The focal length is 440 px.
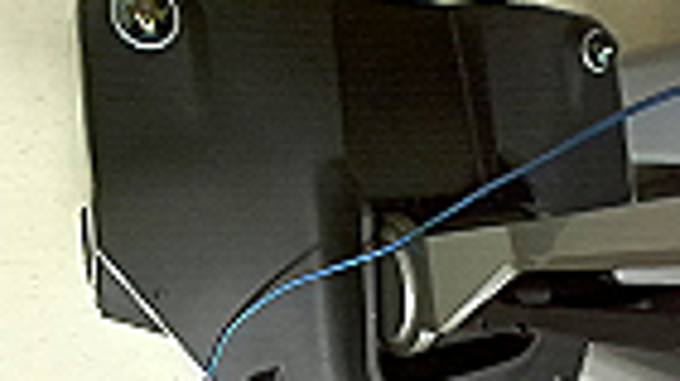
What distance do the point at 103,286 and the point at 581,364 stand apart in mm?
541

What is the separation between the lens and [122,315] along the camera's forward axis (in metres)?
0.38

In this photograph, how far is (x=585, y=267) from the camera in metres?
0.28

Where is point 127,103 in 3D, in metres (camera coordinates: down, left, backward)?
(-0.073, 0.179, -0.376)

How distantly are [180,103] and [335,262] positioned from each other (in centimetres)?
19.9

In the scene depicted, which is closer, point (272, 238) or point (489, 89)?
point (272, 238)

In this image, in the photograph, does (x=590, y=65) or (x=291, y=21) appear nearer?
(x=291, y=21)

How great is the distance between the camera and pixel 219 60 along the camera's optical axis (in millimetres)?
404

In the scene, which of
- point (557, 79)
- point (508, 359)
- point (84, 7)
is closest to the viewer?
point (84, 7)

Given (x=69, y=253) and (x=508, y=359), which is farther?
(x=69, y=253)

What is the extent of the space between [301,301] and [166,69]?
0.780 feet

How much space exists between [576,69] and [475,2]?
16.0cm

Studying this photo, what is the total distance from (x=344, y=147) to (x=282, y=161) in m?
0.06

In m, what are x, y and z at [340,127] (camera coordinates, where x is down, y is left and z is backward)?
(-0.062, 0.000, -0.432)

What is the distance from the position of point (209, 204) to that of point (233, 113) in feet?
0.28

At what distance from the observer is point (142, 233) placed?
37.1cm

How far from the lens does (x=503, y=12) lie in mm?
528

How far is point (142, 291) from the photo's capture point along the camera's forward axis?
0.36m

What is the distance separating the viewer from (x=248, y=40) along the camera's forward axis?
0.41 metres

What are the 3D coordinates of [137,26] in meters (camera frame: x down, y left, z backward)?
(-0.137, 0.168, -0.371)

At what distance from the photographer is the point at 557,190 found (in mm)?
532

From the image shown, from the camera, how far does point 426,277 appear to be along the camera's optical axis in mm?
351

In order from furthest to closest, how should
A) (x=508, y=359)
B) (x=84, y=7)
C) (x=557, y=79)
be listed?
(x=557, y=79)
(x=508, y=359)
(x=84, y=7)
